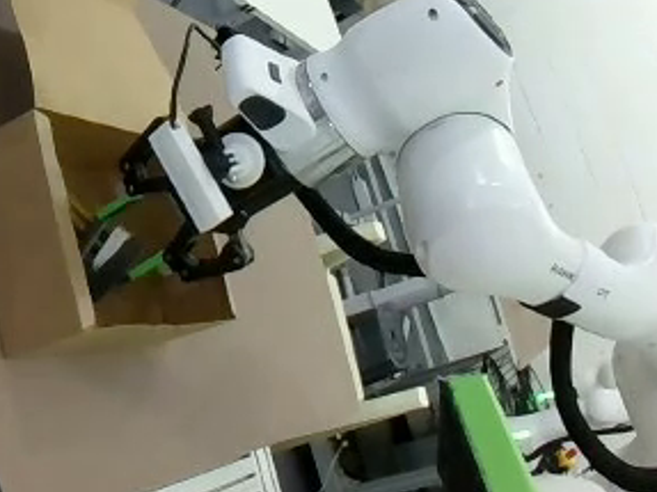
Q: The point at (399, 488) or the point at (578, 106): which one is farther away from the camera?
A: the point at (578, 106)
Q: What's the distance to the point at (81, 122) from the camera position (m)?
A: roughly 0.671 metres
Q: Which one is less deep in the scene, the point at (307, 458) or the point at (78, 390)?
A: the point at (78, 390)
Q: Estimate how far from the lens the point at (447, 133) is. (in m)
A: roughly 0.565 metres
